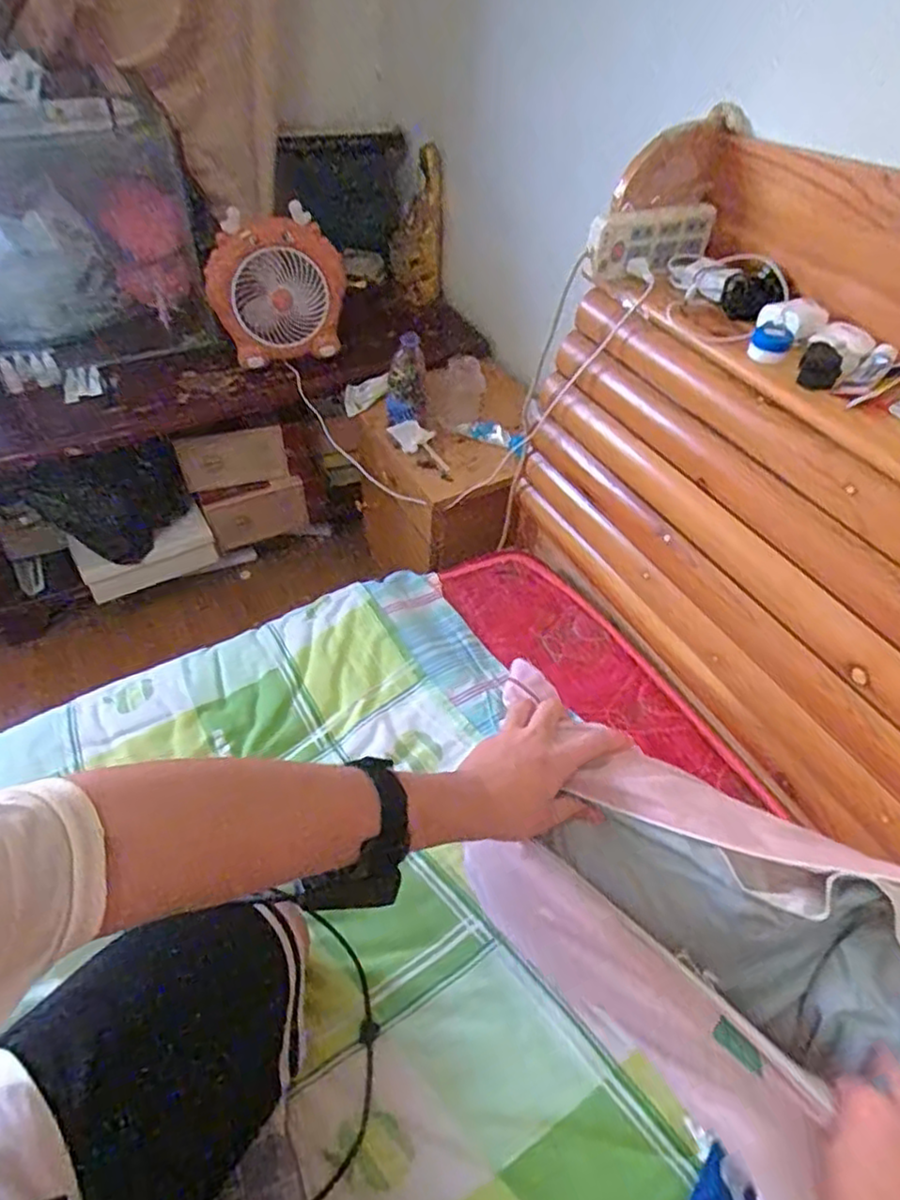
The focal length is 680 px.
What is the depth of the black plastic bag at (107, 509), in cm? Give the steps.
Edges: (24, 498), (191, 498)
True span: about 33.3 cm
Apparent span = 191 - 24 = 167 px
Distance from the camera = focal length * true span / apparent span = 680 * 33.3 / 167 = 135.6 cm
